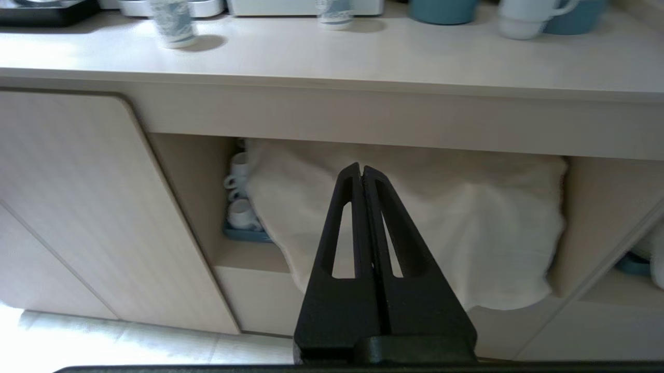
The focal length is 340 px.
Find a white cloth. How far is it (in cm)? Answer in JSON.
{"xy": [480, 196], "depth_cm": 69.2}
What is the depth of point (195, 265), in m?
0.786
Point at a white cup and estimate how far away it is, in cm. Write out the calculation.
Location: (243, 220)
Opposite edges: (233, 202), (248, 229)
Apparent span = √((248 - 233)² + (229 - 202)²) = 31 px
Physical span ≈ 7.9 cm
Distance = focal length · physical span / apparent span = 340 · 7.9 / 31 = 86.6 cm
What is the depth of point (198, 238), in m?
0.734
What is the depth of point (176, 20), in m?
0.496
